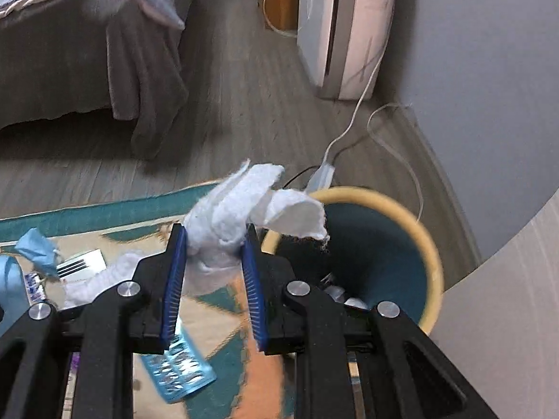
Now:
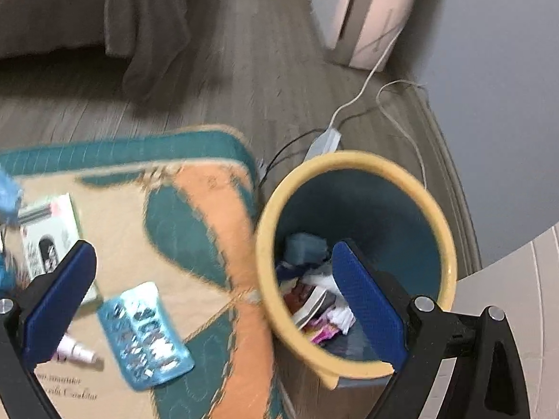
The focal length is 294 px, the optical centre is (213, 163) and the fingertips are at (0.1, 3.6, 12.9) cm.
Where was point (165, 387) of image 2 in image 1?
[193, 398]
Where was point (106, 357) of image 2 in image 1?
[142, 377]
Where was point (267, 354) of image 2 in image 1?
[276, 363]
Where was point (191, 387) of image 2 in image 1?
[214, 396]
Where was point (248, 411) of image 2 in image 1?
[264, 411]
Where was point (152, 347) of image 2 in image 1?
[180, 366]
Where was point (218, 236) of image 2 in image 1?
[226, 272]
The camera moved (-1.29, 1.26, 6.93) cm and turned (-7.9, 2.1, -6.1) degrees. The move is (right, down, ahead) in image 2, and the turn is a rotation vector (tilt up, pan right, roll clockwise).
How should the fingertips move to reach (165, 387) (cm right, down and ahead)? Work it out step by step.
Same point in image 1: (193, 398)
Lens distortion: too large to triangulate
Depth by eye ≈ 20.5 cm
Right of the camera ≈ -4.4 cm
Down from the camera ≈ 20.2 cm
From the fingertips = (right, down, depth) - fingertips = (-4.4, 20.2, 20.5) - (0.1, 3.6, 12.9) = (-4.5, 16.6, 7.6) cm
Between the fingers? no
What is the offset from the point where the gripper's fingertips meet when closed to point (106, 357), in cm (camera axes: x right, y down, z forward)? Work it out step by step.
Same point in image 1: (142, 377)
Lens distortion: too large to triangulate
Depth by eye ≈ 22.3 cm
Right of the camera ≈ -10.3 cm
Down from the camera ≈ 18.5 cm
From the fingertips = (right, down, depth) - fingertips = (-10.3, 18.5, 22.3) - (0.1, 3.6, 12.9) = (-10.4, 14.9, 9.4) cm
Between the fingers? no
